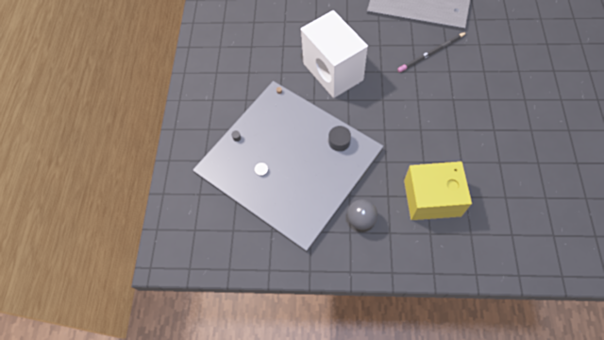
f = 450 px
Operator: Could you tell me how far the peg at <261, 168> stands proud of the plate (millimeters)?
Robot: 7 millimetres
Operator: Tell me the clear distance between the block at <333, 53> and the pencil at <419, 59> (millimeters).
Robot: 56 millimetres
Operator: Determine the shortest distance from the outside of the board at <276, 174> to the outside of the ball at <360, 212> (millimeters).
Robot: 15 millimetres
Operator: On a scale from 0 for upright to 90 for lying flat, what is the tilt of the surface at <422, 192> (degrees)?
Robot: 90°
